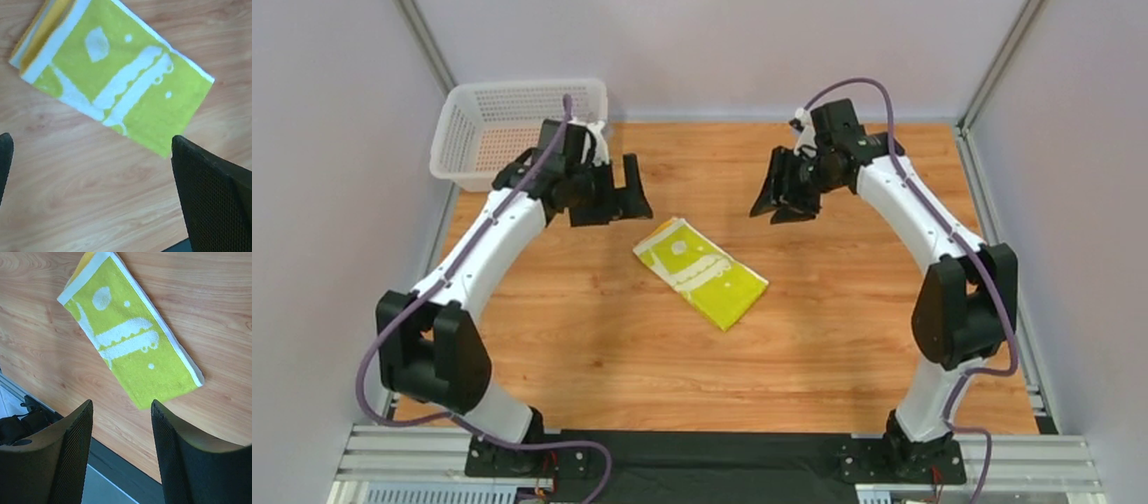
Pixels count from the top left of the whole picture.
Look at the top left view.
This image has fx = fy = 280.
Q1. Depth of the towel seen at column 116, row 69 from the viewer in centimetres?
A1. 31.8 cm.

Q2. Width across the towel seen at column 116, row 69, please. (in centimetres)
A2. 12.8 cm.

